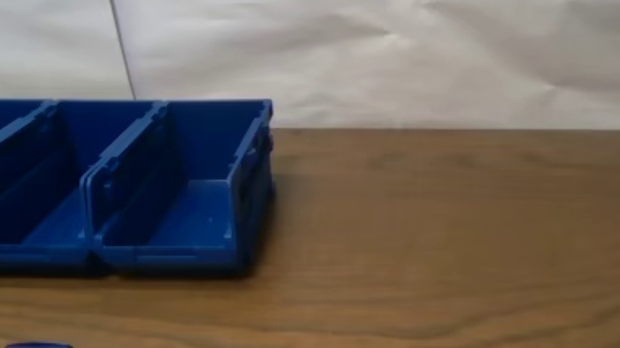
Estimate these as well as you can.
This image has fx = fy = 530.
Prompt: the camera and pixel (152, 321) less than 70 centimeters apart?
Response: Yes.

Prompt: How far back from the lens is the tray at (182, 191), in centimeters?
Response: 50.3 centimeters.

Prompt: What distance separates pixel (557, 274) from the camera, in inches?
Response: 14.2 inches.

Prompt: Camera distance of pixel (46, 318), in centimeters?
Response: 36.0 centimeters.

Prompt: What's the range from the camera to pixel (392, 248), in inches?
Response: 15.8 inches.

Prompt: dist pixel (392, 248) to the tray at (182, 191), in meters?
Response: 0.209 meters.

